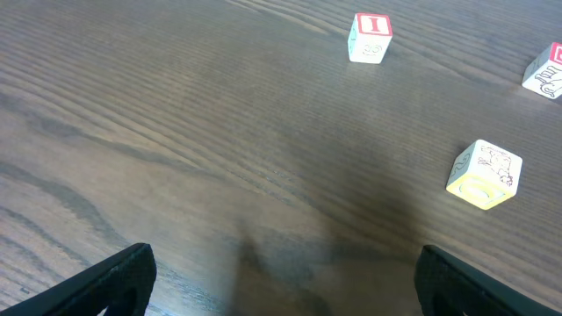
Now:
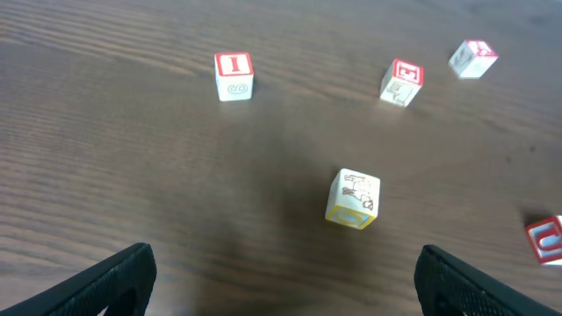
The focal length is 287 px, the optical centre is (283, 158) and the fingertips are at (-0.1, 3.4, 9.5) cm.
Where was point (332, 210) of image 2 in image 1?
[459, 179]
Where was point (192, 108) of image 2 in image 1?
[322, 62]
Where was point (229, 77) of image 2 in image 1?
[368, 35]
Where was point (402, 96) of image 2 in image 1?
[554, 85]
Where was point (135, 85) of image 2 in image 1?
[274, 35]
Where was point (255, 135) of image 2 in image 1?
[382, 97]
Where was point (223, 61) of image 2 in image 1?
[363, 20]
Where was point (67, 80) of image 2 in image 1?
[219, 24]
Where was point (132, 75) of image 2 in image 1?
[272, 27]
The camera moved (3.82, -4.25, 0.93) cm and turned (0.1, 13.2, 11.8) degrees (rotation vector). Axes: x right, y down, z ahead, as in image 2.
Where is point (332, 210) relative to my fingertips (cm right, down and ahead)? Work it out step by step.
Match in image 1: (459, 179)
Lens distortion: small
Without the rotation = (459, 179) rotated by (-0.1, -13.2, -11.8) degrees = (379, 151)
Disparity in y = 151 − 210 = -59 px
Pixels from centre = 151 − 158 = -7 px
Depth = (focal length × move down − pixels from centre × move ahead) ÷ disparity = (287 × (-4.25) − (-7) × 0.93) ÷ (-59) = (-1219.75 − (-6.51)) ÷ (-59) = -1213.24 ÷ (-59) = 20.6 cm
Right of the camera = (x − centre x) × depth ÷ focal length = (332 − 283) × 20.6 ÷ 287 = 3.5 cm
Down from the camera = (y − centre y) × depth ÷ focal length = (210 − 158) × 20.6 ÷ 287 = 3.7 cm
From the fingertips = (right, down, depth) − fingertips = (3.5, 3.7, 20.6) − (-0.1, 3.4, 9.5) = (3.6, 0.3, 11.1) cm
If I closed now, would that point be between the fingertips? no
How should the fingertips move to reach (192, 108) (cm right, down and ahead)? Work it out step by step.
Match in image 1: (322, 62)
Lens distortion: small
Without the rotation = (322, 62) rotated by (-0.1, -13.2, -11.8) degrees = (236, 63)
Disparity in y = 63 − 108 = -45 px
Pixels from centre = 63 − 158 = -95 px
Depth = (focal length × move down − pixels from centre × move ahead) ÷ disparity = (287 × (-4.25) − (-95) × 0.93) ÷ (-45) = (-1219.75 − (-88.35)) ÷ (-45) = -1131.4 ÷ (-45) = 25.1 cm
Right of the camera = (x − centre x) × depth ÷ focal length = (192 − 283) × 25.1 ÷ 287 = -8.0 cm
Down from the camera = (y − centre y) × depth ÷ focal length = (108 − 158) × 25.1 ÷ 287 = -4.4 cm
From the fingertips = (right, down, depth) − fingertips = (-8.0, -4.4, 25.1) − (-0.1, 3.4, 9.5) = (-7.9, -7.8, 15.6) cm
If I closed now, would that point be between the fingertips? no
